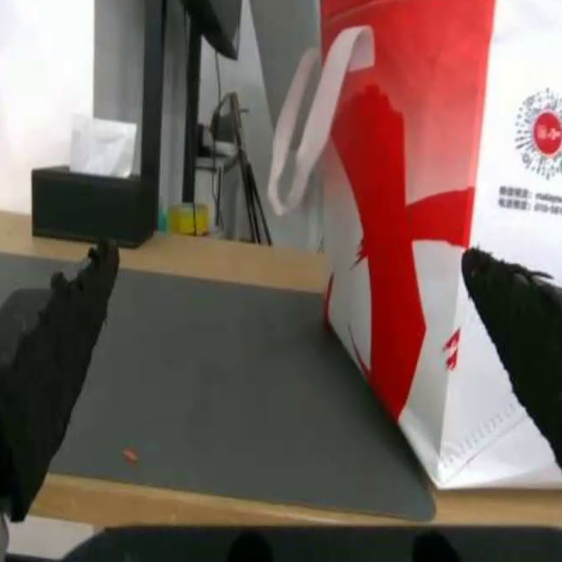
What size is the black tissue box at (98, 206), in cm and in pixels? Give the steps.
Physical span: about 23.0 cm
Edges: (32, 198), (157, 214)
Apparent span = sqrt((157 - 32)^2 + (214 - 198)^2) = 126 px
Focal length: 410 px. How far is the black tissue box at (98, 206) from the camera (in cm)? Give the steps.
Distance = focal length * physical span / apparent span = 410 * 23.0 / 126 = 74.8 cm
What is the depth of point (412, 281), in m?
0.29
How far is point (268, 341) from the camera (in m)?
0.47
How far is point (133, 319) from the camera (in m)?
0.49
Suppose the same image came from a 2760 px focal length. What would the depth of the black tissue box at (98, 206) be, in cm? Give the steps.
Distance = focal length * physical span / apparent span = 2760 * 23.0 / 126 = 503.8 cm
